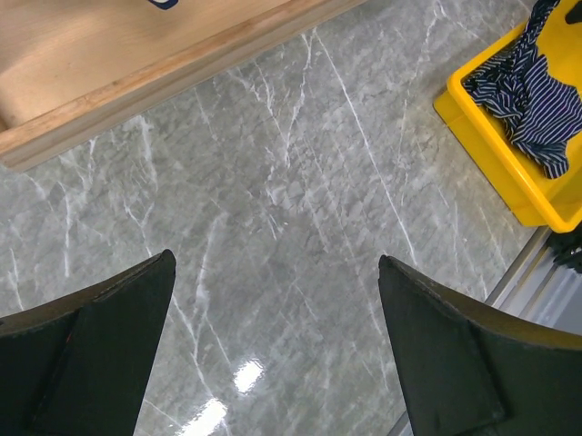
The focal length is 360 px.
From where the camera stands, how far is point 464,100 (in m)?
0.433

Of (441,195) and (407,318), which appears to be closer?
(407,318)

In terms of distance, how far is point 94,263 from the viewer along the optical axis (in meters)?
0.355

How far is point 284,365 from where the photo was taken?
15.14 inches

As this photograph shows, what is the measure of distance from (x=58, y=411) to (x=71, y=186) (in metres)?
0.342

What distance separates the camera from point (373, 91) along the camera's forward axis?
475 mm

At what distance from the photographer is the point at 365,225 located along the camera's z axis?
0.438m

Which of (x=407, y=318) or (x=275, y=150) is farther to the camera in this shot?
(x=275, y=150)

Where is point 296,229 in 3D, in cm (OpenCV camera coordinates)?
(0.8, 1.0, 41.5)

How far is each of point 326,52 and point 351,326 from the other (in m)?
0.350

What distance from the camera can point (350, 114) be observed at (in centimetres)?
46.0

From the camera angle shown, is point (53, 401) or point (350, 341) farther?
point (350, 341)

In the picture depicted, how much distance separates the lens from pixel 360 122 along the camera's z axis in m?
0.462

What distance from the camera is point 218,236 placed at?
1.281 feet

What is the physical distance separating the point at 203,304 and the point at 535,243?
0.461 m

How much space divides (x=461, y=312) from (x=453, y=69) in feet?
1.752

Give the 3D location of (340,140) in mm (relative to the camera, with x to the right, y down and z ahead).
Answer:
(64, -101, 449)

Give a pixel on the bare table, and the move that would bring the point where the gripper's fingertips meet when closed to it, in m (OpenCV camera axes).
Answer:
(275,259), offset (-0.011, 0.026, 0.253)
